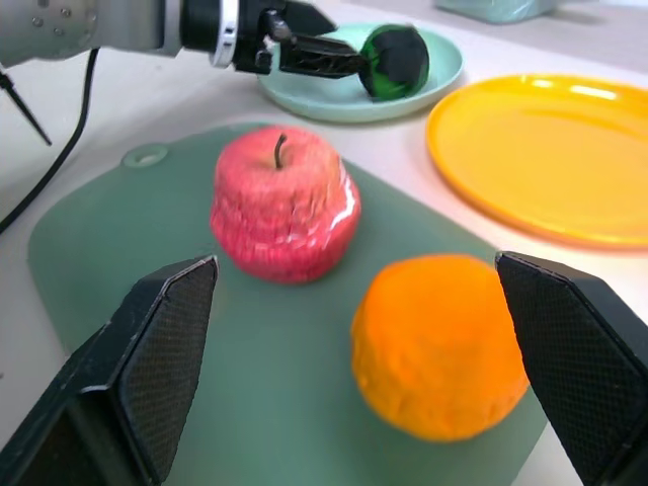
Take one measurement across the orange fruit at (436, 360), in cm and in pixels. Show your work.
Real span ≈ 6.4 cm
Opposite edges: (408, 260), (458, 439)
Span in pixels = √((458 − 408)² + (439 − 260)²) = 186 px
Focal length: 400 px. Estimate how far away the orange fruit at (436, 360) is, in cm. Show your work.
Depth = focal length × real span ÷ span in pixels = 400 × 6.4 ÷ 186 = 13.8 cm
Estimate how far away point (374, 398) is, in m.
0.143
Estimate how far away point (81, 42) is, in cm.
24.4
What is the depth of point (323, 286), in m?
0.215
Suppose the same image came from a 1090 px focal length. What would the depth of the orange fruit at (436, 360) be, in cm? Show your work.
Depth = focal length × real span ÷ span in pixels = 1090 × 6.4 ÷ 186 = 37.5 cm
